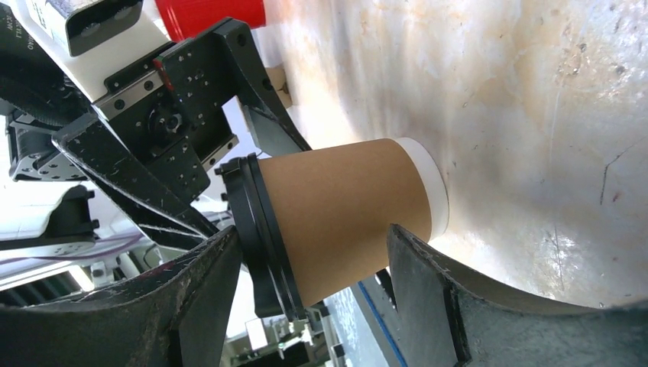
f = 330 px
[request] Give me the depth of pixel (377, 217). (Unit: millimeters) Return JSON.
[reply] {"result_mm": 150}
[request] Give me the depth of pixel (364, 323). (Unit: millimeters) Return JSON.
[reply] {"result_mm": 451}
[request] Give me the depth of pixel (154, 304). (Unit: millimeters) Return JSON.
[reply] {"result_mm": 70}
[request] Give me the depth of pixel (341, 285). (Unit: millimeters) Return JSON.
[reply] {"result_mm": 156}
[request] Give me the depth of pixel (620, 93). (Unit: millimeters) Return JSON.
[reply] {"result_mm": 77}
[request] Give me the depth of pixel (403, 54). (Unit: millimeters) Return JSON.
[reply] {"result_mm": 165}
